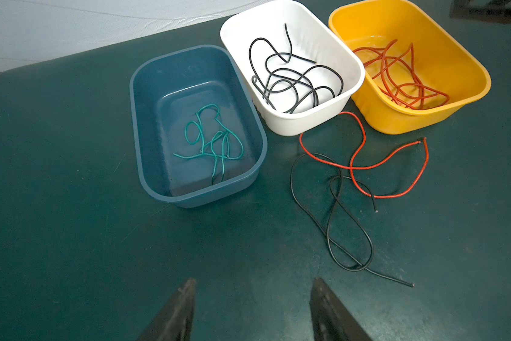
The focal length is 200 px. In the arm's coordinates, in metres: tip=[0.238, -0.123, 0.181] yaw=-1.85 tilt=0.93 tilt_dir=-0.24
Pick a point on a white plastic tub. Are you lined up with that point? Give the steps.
White plastic tub: pixel (263, 20)
Going straight down, the gripper lands at: (254, 288)
Offset right in the picture ≈ 0.025 m
Offset up in the picture ≈ 0.432 m
Picture right, in the arm's axes = (cos(yaw), sin(yaw)) = (cos(-1.85), sin(-1.85)) = (-0.276, -0.961)
Picture up, in the arm's axes = (-sin(yaw), cos(yaw)) = (0.961, -0.276)
Move = offset right · picture right + offset up · picture up = 0.025 · (-0.276, -0.961) + 0.432 · (0.961, -0.276) = (0.408, -0.143) m
Target = tip + move = (0.238, -0.123) + (0.408, -0.143) = (0.646, -0.266) m
Distance to move = √(0.408² + (-0.143)²) = 0.432 m
Lined up (within 0.02 m)? 0.432 ≥ 0.02, so no
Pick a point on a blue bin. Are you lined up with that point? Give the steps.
Blue bin: pixel (188, 79)
Going straight down, the gripper lands at: (254, 288)
Offset right in the picture ≈ -0.116 m
Offset up in the picture ≈ 0.318 m
Picture right, in the arm's axes = (cos(yaw), sin(yaw)) = (cos(-1.85), sin(-1.85)) = (-0.276, -0.961)
Picture up, in the arm's axes = (-sin(yaw), cos(yaw)) = (0.961, -0.276)
Move = offset right · picture right + offset up · picture up = -0.116 · (-0.276, -0.961) + 0.318 · (0.961, -0.276) = (0.338, 0.024) m
Target = tip + move = (0.238, -0.123) + (0.338, 0.024) = (0.576, -0.099) m
Distance to move = √(0.338² + 0.024²) = 0.339 m
Lined up (within 0.02 m)? 0.339 ≥ 0.02, so no
